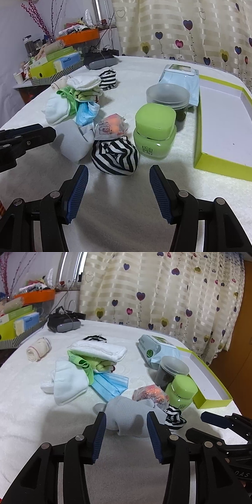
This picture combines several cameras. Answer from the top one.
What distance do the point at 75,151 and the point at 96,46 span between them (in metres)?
0.937

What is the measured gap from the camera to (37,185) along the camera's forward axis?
15.3 cm

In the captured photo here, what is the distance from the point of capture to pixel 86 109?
24.3cm

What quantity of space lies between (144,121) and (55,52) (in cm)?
68.7

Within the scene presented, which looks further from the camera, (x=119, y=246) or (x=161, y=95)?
(x=161, y=95)

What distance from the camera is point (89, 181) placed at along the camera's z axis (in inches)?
6.25

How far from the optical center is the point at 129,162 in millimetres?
152

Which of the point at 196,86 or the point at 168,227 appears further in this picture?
the point at 196,86

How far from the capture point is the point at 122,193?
0.471 ft

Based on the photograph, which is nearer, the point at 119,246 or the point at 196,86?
the point at 119,246

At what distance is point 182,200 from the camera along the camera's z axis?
67 millimetres

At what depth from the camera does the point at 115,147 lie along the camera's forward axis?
0.163 metres

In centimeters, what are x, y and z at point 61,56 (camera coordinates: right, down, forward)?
(-33.8, -38.2, 59.1)

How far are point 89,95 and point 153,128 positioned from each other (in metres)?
0.161

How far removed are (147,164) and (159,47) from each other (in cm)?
70.1

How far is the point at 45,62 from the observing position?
1.705 feet

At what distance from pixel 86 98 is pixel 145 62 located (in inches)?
15.23

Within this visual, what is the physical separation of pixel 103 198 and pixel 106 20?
41.08 inches

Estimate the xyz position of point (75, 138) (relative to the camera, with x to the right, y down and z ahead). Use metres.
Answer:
(-0.062, 0.015, 0.156)

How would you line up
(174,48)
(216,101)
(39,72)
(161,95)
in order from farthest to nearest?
(174,48), (39,72), (216,101), (161,95)

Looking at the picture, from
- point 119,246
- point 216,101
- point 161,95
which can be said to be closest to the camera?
point 119,246

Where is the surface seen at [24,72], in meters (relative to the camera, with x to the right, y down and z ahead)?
(-0.818, -0.461, 0.798)

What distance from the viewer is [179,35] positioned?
58.0 centimetres
